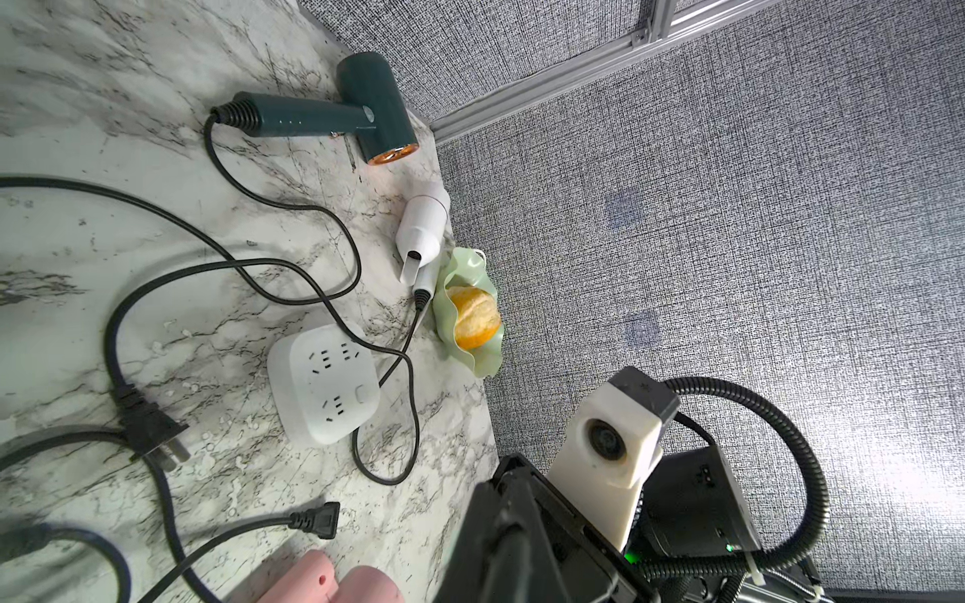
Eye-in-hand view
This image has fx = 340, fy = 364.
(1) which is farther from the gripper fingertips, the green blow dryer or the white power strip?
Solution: The green blow dryer
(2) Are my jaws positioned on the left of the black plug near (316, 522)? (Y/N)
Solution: N
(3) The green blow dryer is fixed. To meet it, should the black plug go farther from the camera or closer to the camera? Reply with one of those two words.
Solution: Farther
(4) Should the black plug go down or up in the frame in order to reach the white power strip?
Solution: Up
